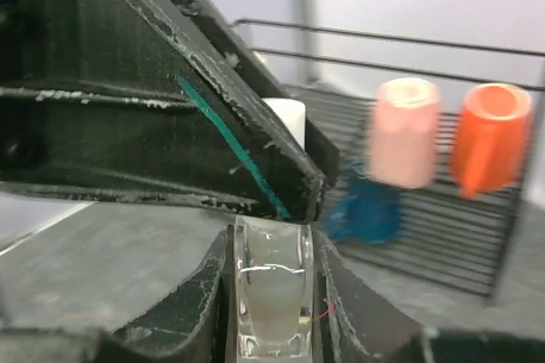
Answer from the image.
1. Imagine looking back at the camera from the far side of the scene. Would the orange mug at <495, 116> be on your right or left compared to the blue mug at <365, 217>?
left
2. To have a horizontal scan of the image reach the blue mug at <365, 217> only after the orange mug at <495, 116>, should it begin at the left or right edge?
right
